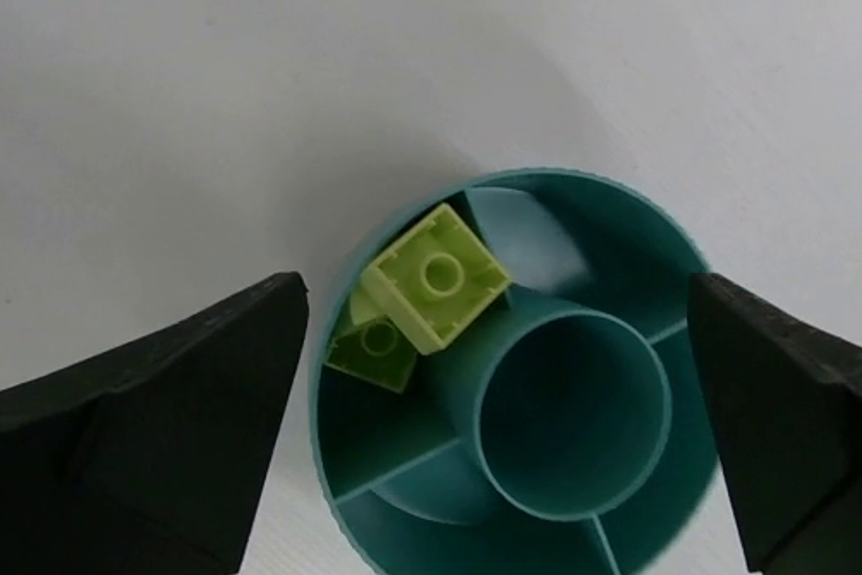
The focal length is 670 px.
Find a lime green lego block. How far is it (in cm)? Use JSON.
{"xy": [438, 277], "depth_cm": 20.2}
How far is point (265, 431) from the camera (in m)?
0.127
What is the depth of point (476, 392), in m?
0.186
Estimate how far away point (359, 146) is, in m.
0.293
